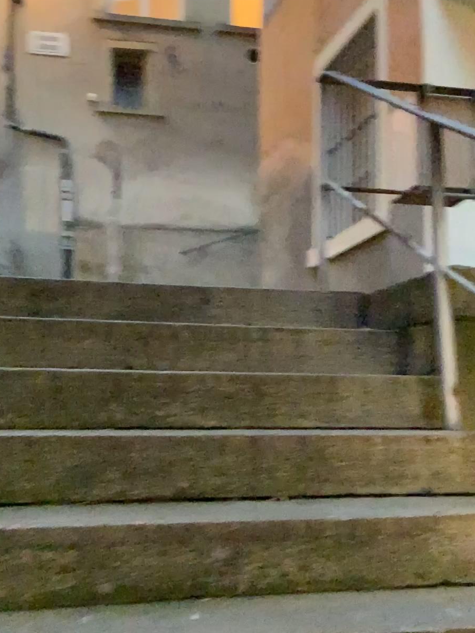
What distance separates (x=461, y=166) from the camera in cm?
459

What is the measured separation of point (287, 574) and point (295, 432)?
19.8 inches

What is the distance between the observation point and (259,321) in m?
2.93

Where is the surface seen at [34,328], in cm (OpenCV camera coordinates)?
(-64, 4, 265)

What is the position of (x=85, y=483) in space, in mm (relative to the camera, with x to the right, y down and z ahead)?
(-363, 399, 1975)

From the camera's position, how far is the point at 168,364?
262cm

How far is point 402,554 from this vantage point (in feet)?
6.04

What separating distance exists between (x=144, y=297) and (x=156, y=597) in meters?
1.49

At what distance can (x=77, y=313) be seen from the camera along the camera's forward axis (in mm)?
2806

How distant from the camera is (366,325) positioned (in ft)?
9.53

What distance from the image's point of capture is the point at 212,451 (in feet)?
6.83

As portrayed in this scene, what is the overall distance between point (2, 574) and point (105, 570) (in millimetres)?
198

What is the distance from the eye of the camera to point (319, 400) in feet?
8.29

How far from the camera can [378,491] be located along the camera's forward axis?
215 cm

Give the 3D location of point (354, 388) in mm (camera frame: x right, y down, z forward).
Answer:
(371, 228, 2631)
